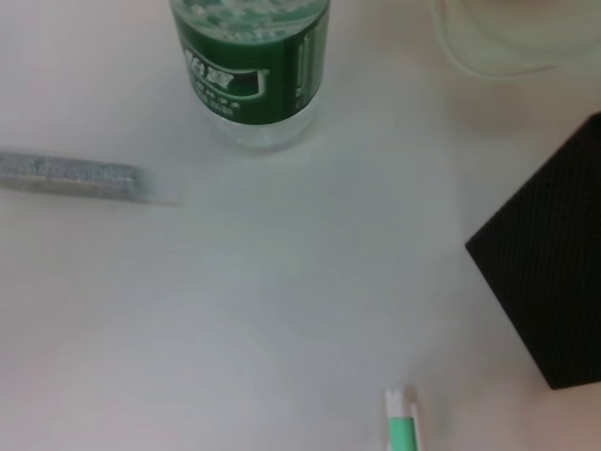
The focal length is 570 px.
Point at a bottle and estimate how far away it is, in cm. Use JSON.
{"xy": [254, 52], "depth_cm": 19.8}
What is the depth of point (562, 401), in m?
0.238
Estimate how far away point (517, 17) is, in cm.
29.8
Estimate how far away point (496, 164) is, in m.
0.273
